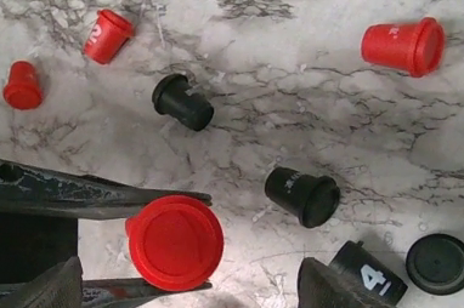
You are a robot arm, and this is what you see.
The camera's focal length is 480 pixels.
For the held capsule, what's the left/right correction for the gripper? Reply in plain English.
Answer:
Taken left-right from the claw, the held capsule is located 0.3 centimeters left.
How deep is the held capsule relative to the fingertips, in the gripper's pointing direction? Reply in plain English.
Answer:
Only counting the approach direction, the held capsule is forward of the fingertip plane by 2.6 centimeters.
